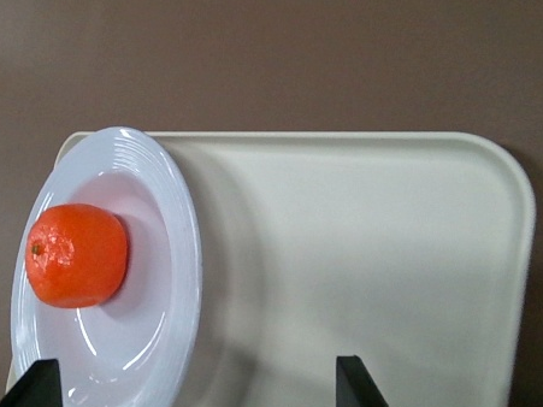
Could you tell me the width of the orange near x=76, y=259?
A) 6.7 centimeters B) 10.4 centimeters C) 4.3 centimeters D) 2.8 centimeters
A

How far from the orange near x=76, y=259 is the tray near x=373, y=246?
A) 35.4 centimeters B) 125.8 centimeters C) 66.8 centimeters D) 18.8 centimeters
D

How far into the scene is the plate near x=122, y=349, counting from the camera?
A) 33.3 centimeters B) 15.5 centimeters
A

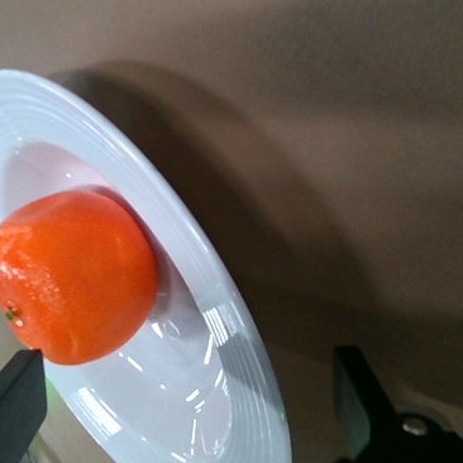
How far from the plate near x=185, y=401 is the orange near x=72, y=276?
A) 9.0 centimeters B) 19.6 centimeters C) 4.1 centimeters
A

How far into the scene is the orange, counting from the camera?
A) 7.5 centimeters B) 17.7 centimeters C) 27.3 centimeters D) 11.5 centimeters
B

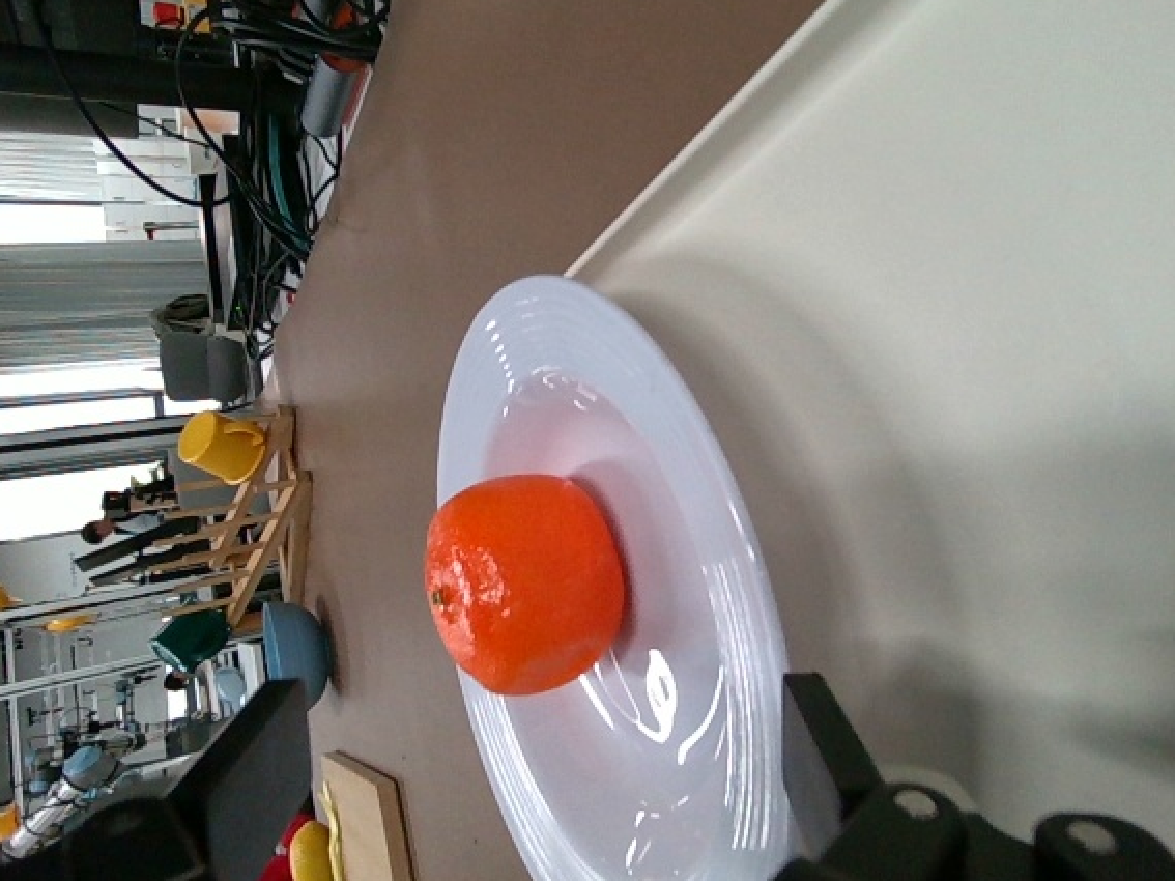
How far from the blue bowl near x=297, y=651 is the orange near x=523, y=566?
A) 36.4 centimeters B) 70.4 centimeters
B

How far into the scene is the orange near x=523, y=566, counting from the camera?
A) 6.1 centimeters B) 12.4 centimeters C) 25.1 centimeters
C

